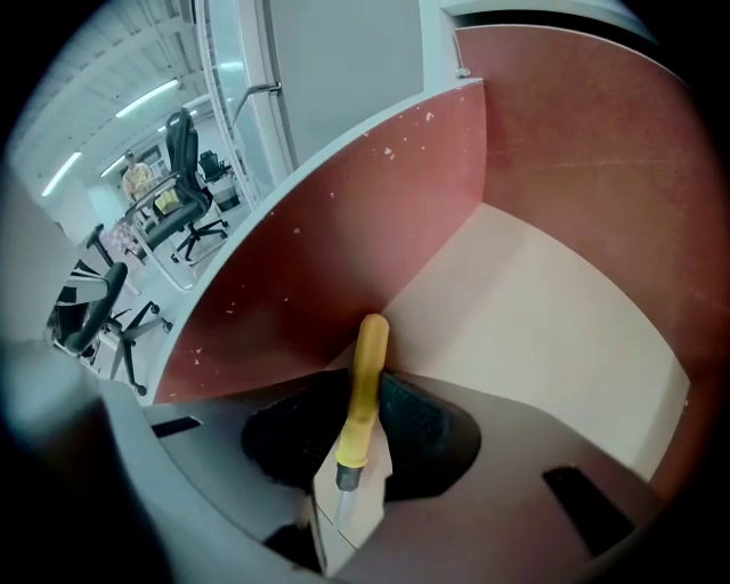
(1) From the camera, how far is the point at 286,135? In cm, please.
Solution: 23.7 cm
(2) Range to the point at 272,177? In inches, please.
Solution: 10.8 in
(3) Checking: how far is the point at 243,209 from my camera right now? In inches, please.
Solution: 70.2 in
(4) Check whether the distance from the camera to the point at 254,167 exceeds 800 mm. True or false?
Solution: false
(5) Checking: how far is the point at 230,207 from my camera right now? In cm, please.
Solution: 191.9 cm
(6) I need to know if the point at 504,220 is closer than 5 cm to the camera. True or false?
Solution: false
